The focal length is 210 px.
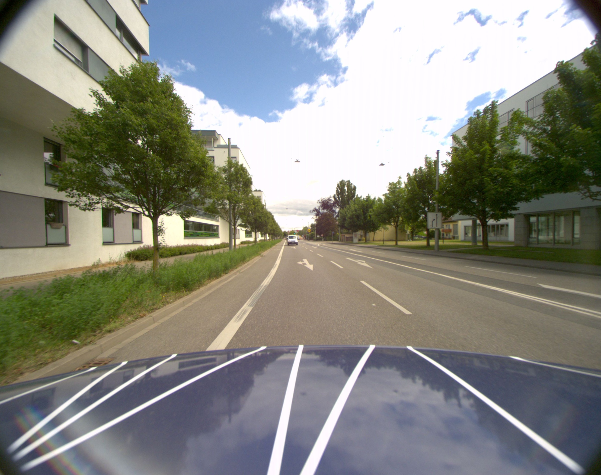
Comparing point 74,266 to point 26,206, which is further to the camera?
point 74,266

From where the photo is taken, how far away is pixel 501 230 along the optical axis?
1516 inches

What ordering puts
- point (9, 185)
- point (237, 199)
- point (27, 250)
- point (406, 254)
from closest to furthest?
1. point (9, 185)
2. point (27, 250)
3. point (237, 199)
4. point (406, 254)

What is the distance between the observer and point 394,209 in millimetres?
31214

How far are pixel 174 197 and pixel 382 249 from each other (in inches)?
995

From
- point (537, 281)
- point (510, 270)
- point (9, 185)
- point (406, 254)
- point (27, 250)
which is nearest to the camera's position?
point (537, 281)

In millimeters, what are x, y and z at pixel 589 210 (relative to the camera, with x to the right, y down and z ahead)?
(22175, -2224, 16258)

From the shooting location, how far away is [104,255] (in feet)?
42.5

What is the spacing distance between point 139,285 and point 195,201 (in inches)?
121

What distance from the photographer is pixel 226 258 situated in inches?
411

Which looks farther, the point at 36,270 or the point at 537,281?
the point at 36,270

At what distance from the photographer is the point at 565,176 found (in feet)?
33.6

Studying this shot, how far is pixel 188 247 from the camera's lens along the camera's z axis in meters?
21.0

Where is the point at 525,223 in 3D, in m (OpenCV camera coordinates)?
(22.02, -1.66, 20.76)

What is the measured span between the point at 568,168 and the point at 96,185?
18.4 metres

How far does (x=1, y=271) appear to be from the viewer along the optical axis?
27.2 feet

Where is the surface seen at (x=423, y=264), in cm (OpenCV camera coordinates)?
(742, 149, 1287)

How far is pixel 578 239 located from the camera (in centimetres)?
1721

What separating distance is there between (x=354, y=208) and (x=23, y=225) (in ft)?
144

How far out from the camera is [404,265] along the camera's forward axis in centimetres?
1211

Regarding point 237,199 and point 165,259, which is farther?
point 165,259

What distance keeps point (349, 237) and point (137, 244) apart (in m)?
61.6

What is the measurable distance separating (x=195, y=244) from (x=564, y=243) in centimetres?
3909
